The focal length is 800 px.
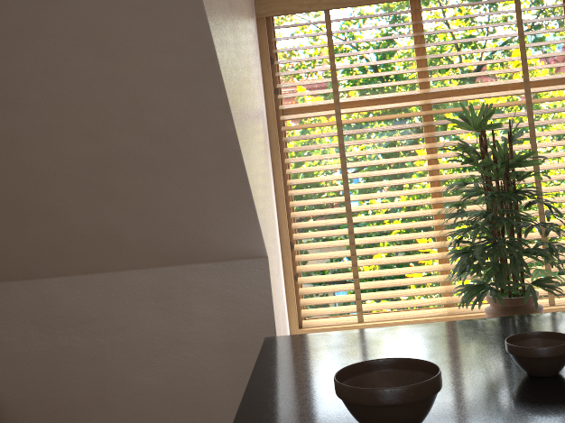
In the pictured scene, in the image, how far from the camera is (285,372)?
205 cm

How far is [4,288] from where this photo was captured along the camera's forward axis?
313cm

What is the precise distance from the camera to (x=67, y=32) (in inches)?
82.6

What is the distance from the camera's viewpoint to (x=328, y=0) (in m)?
3.47

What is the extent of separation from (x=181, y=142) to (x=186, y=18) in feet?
1.67

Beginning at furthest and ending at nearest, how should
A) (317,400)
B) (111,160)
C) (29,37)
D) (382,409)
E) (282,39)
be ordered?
1. (282,39)
2. (111,160)
3. (29,37)
4. (317,400)
5. (382,409)

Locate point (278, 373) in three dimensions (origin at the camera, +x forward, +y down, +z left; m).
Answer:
(2.05, 0.40, 0.01)

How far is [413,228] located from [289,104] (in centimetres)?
80

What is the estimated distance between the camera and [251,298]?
3069 mm

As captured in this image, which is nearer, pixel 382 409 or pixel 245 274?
pixel 382 409

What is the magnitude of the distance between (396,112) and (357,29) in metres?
0.42

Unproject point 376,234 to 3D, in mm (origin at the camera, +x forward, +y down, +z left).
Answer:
(3693, 101, -431)

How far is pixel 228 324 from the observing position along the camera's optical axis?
121 inches

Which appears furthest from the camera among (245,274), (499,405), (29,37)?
(245,274)

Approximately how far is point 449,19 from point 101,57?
1.83 meters

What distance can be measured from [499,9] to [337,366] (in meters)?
2.16

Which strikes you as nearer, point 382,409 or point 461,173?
point 382,409

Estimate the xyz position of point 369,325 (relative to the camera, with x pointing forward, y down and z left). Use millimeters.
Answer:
(3658, 506, -389)

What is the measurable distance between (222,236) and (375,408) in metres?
1.50

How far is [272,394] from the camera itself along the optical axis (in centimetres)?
189

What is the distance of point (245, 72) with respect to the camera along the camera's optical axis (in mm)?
2875

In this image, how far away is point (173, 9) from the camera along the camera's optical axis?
2.05m

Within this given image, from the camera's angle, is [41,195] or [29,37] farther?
[41,195]
